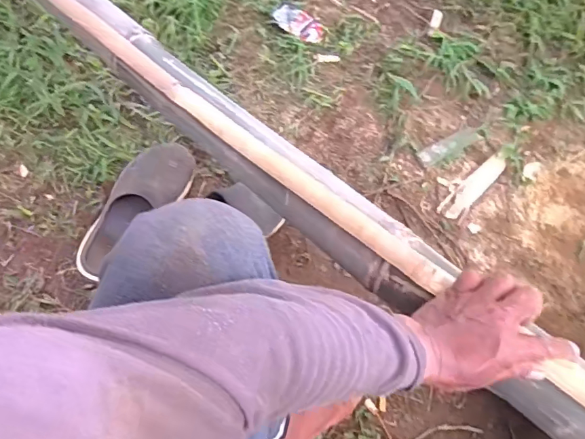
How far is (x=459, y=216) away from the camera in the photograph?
2.810ft

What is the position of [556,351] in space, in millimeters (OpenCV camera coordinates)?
(241, 121, 441)

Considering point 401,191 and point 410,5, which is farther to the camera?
point 410,5

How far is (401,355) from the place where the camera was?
0.366 metres

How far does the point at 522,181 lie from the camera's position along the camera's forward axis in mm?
910

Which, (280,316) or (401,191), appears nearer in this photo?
(280,316)

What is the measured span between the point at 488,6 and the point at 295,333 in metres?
1.126

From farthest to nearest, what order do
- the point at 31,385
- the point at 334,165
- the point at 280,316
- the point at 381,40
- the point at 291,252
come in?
the point at 381,40 > the point at 334,165 > the point at 291,252 > the point at 280,316 > the point at 31,385

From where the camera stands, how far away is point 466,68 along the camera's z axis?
39.94 inches

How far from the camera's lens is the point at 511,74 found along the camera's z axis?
1.019m

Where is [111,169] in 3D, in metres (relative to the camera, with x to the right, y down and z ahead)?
(-0.344, -0.095, 0.841)

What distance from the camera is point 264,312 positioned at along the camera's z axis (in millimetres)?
256

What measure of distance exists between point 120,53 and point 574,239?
83.5 centimetres

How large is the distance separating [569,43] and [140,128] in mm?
950

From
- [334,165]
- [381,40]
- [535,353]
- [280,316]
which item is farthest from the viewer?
[381,40]

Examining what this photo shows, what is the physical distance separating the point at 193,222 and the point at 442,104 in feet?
2.582

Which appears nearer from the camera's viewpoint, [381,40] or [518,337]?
[518,337]

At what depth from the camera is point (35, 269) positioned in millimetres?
749

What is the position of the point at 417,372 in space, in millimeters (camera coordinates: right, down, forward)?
(103, 127, 388)

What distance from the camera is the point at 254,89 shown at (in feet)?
3.147

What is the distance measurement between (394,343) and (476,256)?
51.7 cm

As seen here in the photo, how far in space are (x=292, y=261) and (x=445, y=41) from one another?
0.631 m

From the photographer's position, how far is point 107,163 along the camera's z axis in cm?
84.1
